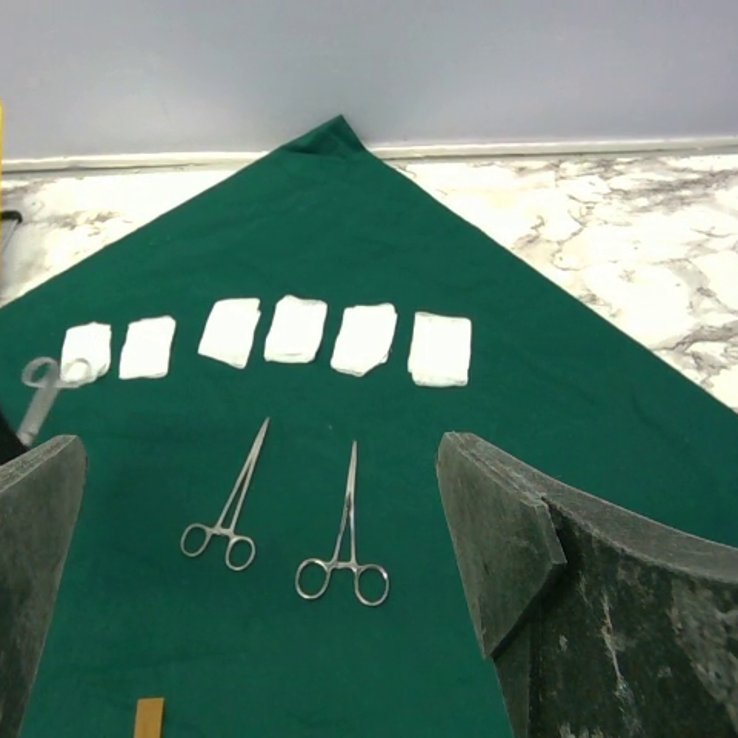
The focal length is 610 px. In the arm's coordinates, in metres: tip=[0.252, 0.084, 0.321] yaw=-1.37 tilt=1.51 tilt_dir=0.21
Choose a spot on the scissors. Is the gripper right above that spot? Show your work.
Scissors: pixel (334, 561)
Spot straight below the gripper: (363, 668)
Offset right in the picture: about -0.015 m
Offset up in the picture: about 0.071 m
Picture right, in the arm's axes = (cos(yaw), sin(yaw)) = (cos(-1.37), sin(-1.37)) = (0.199, -0.980)
Picture up, in the arm's axes = (-sin(yaw), cos(yaw)) = (0.980, 0.199)
Move = offset right * picture right + offset up * picture up = -0.015 * (0.199, -0.980) + 0.071 * (0.980, 0.199) = (0.067, 0.029) m
Goal = tip + move = (0.252, 0.084) + (0.067, 0.029) = (0.319, 0.113) m
Length of the move = sqrt(0.067^2 + 0.029^2) = 0.073 m
Lined up (within 0.02 m)? 0.073 >= 0.02, so no
